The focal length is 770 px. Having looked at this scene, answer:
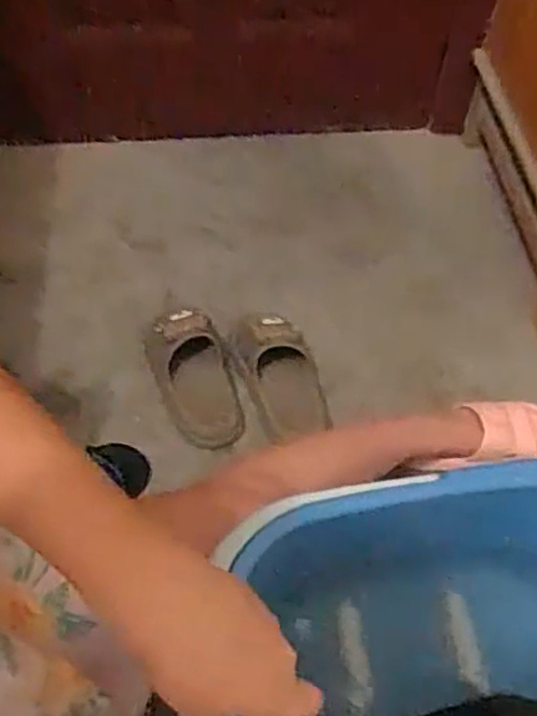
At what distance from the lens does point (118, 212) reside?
1.374 metres

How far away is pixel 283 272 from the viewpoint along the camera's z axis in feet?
4.391

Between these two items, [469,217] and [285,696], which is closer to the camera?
[285,696]

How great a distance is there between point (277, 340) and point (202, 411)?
0.151m

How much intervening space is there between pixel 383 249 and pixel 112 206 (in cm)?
48.0

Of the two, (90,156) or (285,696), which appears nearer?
(285,696)

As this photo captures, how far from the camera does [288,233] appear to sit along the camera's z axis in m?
1.376

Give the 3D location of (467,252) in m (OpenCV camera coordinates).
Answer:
(0.318, -0.168, 1.266)

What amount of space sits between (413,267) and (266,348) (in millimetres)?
328

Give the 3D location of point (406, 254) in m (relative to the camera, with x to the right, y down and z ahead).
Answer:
(0.228, -0.170, 1.304)

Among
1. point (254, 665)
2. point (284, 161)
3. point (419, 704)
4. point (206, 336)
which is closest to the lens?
point (254, 665)

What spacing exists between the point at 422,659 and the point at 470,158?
94.3cm

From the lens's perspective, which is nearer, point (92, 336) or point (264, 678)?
point (264, 678)

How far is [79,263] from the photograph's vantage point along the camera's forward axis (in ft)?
4.193

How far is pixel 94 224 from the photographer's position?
1340mm

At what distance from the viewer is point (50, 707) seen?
19.00 inches

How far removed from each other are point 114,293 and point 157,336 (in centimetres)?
14.7

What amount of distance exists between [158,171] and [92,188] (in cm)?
12.7

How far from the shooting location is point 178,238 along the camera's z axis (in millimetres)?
1365

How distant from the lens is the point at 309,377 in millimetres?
1117

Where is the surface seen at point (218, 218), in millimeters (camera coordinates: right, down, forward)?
(-90, -247, 1392)

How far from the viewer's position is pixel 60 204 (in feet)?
4.427

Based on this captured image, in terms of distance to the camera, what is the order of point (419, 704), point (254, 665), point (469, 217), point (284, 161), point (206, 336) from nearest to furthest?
point (254, 665), point (419, 704), point (206, 336), point (469, 217), point (284, 161)
